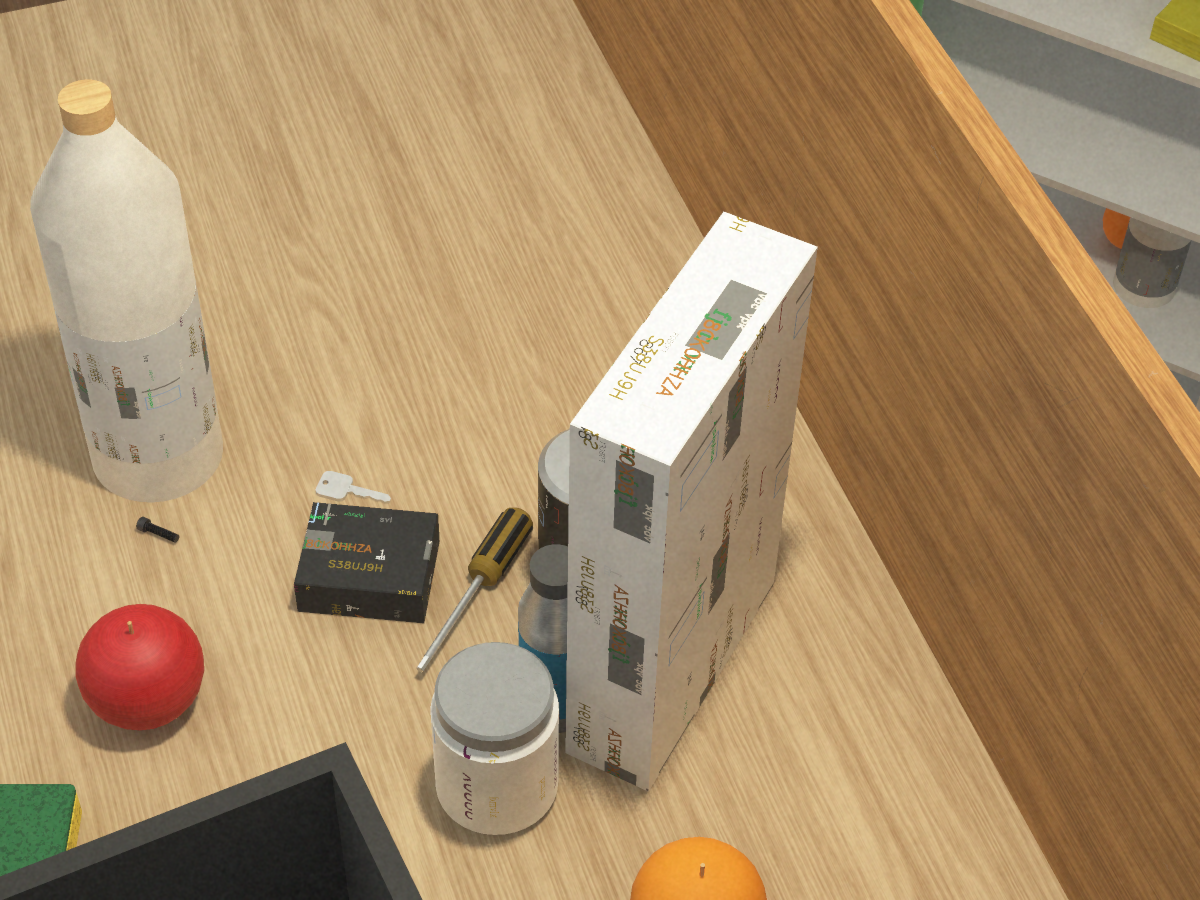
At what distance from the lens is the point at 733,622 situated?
136.4cm

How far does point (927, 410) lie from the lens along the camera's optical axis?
1.307 m

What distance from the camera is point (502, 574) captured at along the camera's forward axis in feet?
4.662

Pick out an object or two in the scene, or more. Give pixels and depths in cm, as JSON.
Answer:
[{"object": "jar", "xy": [495, 738], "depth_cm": 123.0}, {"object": "box", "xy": [681, 495], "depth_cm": 113.8}]

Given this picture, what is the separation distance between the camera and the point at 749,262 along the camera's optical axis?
1.189 m

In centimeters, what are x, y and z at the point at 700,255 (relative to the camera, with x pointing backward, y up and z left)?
(-119.2, 10.5, -5.4)

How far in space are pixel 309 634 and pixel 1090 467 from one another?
1.722 feet

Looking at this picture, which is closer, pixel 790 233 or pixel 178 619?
pixel 178 619

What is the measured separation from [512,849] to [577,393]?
0.362m

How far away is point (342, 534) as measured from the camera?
4.635 feet

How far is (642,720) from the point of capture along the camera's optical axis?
1.275 m

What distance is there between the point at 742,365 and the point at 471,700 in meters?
0.254

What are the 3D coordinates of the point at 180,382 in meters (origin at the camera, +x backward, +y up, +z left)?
(-1.396, 0.043, 0.264)

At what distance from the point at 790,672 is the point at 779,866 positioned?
0.138 metres

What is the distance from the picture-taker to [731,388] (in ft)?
3.764

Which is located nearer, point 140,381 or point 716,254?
point 716,254

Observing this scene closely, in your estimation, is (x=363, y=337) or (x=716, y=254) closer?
(x=716, y=254)

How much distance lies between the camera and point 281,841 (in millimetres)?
1103
